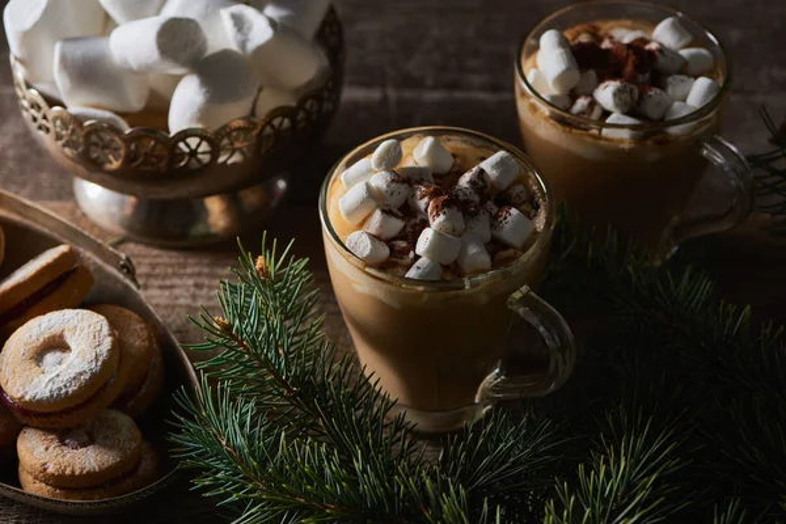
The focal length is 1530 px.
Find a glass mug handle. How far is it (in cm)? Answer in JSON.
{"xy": [554, 347], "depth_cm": 55.6}
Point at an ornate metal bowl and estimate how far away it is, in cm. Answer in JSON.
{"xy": [186, 149], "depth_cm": 65.6}
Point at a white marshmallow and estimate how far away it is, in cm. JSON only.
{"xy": [159, 45], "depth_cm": 61.7}
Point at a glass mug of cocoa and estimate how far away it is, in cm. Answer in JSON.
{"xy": [443, 269], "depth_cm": 54.7}
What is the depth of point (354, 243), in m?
0.552
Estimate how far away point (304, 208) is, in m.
0.706
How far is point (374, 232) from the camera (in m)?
0.555
